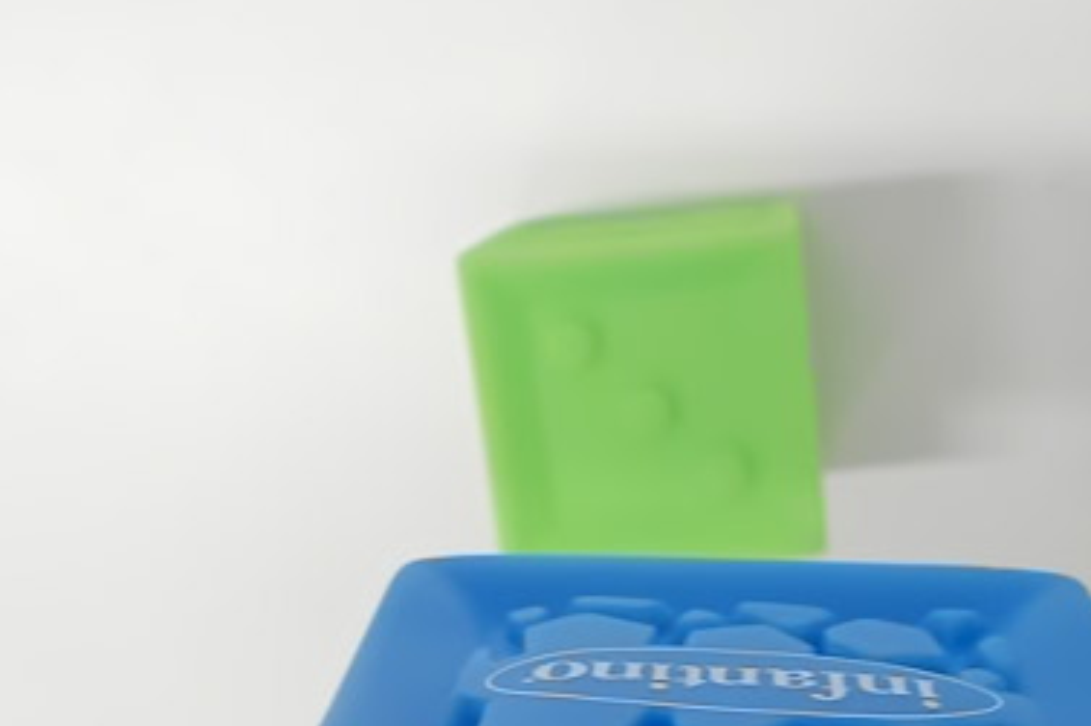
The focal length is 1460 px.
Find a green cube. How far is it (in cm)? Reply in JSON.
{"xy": [643, 363], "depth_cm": 23.5}
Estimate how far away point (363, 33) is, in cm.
27.0
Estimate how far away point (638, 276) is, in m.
0.230
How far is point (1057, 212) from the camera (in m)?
0.278
